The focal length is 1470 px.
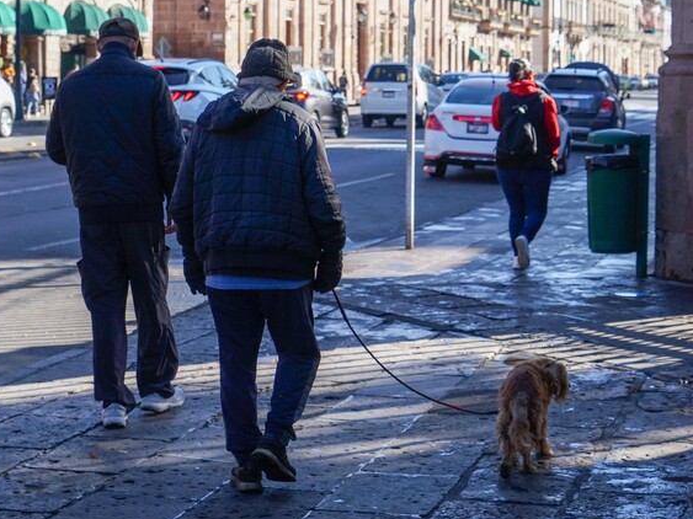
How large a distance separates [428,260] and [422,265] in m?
0.36

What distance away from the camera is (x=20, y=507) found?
17.6 feet

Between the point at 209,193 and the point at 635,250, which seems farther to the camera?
the point at 635,250

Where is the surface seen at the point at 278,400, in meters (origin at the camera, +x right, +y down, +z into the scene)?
(-0.26, 0.54, 5.62)

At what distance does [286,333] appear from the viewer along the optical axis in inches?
221

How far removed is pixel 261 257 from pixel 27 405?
7.12 ft

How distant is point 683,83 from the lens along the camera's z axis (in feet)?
35.9

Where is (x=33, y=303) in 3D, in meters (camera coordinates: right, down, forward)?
(-2.24, 0.31, 10.52)

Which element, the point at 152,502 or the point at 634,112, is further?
the point at 634,112

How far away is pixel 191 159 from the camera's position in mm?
5655

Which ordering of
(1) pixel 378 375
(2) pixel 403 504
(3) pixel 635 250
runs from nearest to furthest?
(2) pixel 403 504 < (1) pixel 378 375 < (3) pixel 635 250

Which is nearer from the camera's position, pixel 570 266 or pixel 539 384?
pixel 539 384

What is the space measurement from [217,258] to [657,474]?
1966 mm

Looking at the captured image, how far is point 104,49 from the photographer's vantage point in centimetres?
668

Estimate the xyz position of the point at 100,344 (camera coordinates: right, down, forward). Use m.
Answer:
(-1.11, 0.39, 6.63)

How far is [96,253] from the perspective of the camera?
661cm

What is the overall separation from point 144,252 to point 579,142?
2567 centimetres

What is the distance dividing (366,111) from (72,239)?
2946 cm

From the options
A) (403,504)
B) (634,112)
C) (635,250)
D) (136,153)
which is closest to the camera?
(403,504)

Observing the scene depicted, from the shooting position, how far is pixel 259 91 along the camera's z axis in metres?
5.50

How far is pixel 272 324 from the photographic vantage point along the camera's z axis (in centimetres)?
561

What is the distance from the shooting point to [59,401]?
7195mm

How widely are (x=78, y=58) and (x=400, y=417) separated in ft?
149
